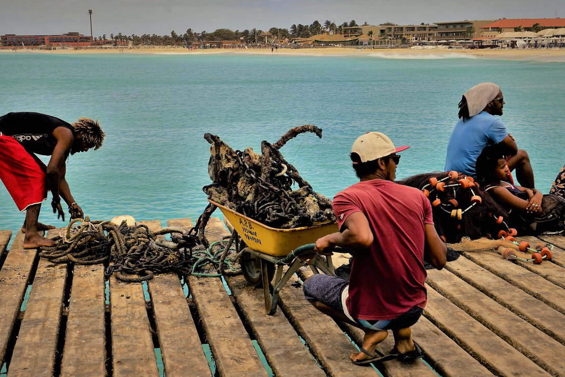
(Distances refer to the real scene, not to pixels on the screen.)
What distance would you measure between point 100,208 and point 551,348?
8.86 meters

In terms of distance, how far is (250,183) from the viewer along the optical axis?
14.5ft

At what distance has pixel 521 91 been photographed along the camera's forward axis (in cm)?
3279

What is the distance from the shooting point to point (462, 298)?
14.1 ft

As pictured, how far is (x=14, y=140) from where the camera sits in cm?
522

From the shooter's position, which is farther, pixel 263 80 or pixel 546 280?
pixel 263 80

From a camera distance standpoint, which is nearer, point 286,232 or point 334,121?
point 286,232

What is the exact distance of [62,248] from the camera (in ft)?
17.1

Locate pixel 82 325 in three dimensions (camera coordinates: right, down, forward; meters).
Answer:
(-1.31, 0.90, 3.92)

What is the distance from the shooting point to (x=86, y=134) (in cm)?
539

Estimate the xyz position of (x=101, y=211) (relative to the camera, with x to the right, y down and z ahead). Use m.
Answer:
(-3.28, 0.42, 10.67)

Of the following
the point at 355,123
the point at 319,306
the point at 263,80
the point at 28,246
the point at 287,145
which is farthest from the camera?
the point at 263,80

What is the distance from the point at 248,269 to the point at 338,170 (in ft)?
31.2

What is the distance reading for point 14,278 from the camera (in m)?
4.71

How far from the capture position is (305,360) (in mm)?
3424

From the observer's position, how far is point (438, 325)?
3.90 meters

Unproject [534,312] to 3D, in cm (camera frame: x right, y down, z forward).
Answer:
(171, 84, 407)

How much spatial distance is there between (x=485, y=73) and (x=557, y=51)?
32.2m

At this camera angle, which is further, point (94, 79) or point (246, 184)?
point (94, 79)

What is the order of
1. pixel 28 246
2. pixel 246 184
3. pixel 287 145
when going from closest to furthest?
pixel 246 184 < pixel 28 246 < pixel 287 145

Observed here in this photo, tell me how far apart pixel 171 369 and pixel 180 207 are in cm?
772

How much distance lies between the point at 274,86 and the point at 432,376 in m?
40.9

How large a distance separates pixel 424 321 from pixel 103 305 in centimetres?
223
